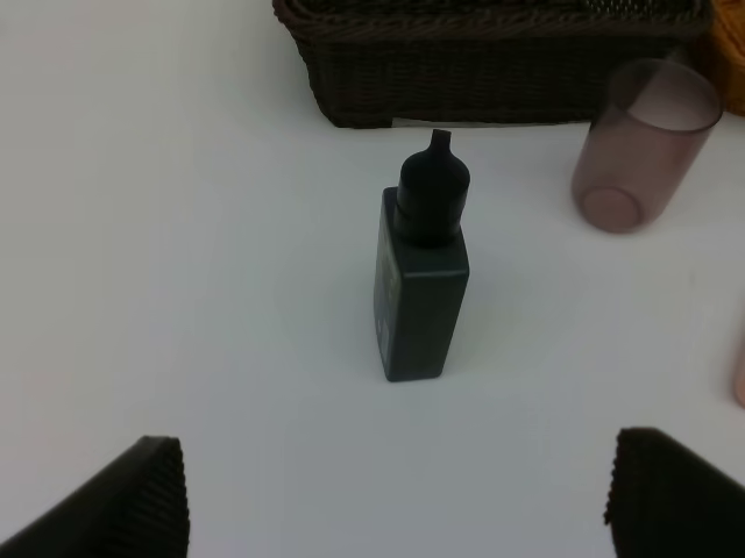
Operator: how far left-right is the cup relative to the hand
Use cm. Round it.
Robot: Right 16 centimetres
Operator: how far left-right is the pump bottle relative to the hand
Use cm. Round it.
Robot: Right 2 centimetres
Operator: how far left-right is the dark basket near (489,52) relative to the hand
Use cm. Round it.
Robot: Right 7 centimetres
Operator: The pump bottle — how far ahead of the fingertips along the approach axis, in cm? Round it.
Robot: 20 centimetres
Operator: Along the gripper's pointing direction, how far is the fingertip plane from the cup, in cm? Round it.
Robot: 32 centimetres
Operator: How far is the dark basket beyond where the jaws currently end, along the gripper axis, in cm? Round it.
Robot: 40 centimetres
